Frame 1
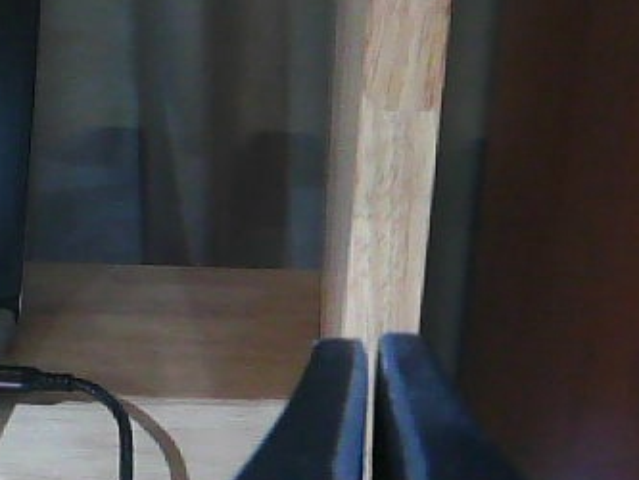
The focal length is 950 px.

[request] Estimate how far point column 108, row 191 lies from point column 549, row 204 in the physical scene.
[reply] Roughly 29.4 cm.
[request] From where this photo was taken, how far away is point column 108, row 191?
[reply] Roughly 65.1 cm.
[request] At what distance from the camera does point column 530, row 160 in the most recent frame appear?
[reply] Roughly 62.8 cm.
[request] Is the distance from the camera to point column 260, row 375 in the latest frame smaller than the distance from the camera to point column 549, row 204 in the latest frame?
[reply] Yep.
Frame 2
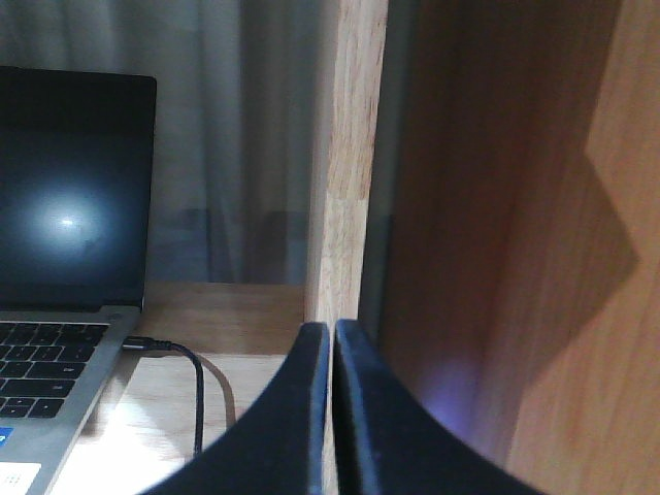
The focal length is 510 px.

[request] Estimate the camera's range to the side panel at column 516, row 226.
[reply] Roughly 38.4 cm.
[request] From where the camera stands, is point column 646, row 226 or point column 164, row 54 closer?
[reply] Point column 646, row 226.
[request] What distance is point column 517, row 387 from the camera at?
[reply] Roughly 38.9 cm.
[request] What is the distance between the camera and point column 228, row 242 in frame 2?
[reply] Roughly 65.0 cm.
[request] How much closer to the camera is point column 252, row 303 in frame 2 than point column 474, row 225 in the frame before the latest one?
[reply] 18.1 cm.
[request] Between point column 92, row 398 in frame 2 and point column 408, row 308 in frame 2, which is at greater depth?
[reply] Point column 408, row 308 in frame 2.
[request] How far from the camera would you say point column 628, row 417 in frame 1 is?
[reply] Roughly 48.9 cm.
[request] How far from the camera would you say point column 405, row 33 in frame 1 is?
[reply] Roughly 21.4 cm.
